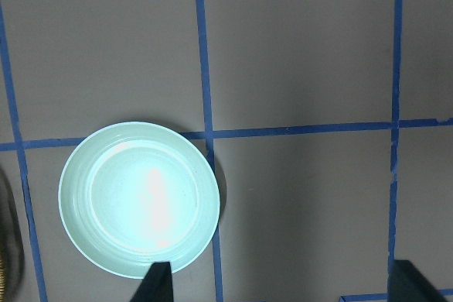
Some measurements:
[request] how far is the pale green plate at (x=140, y=197) off the gripper centerline, left or right?
[reply] 16.3 centimetres left
[request] How far ahead of your fingertips is the pale green plate at (x=140, y=197), counting only the way the gripper faces?
[reply] approximately 29.8 centimetres
